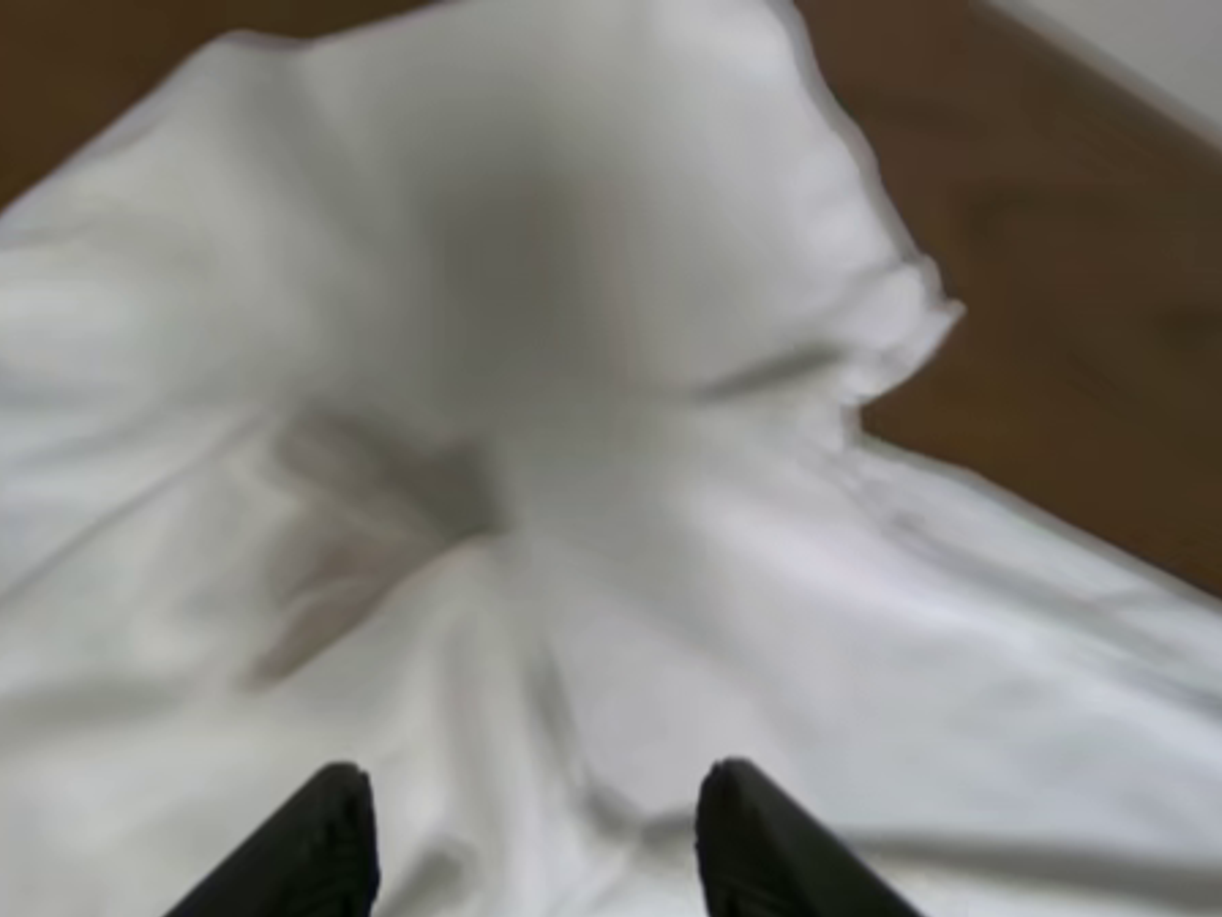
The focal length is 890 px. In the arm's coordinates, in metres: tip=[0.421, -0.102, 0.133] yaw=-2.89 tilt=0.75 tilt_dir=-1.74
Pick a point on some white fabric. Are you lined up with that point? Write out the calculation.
White fabric: pixel (105, 582)
Going straight down, the gripper lands at: (339, 738)
Offset right in the image ≈ -0.057 m
Offset up in the image ≈ 0.036 m
Image right, in the arm's axes = (cos(yaw), sin(yaw)) = (cos(-2.89), sin(-2.89)) = (-0.969, -0.249)
Image up, in the arm's axes = (-sin(yaw), cos(yaw)) = (0.249, -0.969)
Move = offset right × image right + offset up × image up = -0.057 × (-0.969, -0.249) + 0.036 × (0.249, -0.969) = (0.064, -0.021) m
Goal = tip + move = (0.421, -0.102) + (0.064, -0.021) = (0.485, -0.123) m
Length of the move = √(0.064² + (-0.021)²) = 0.067 m
Lined up (within 0.02 m)? 0.067 ≥ 0.02, so no
